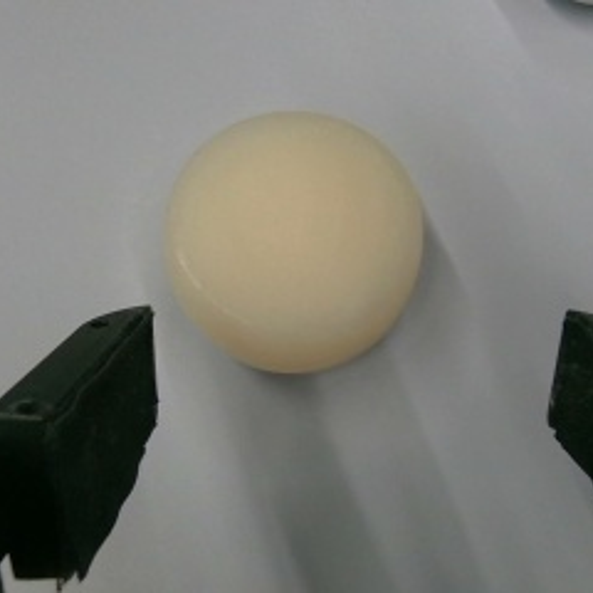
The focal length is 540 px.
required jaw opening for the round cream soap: 0.06 m
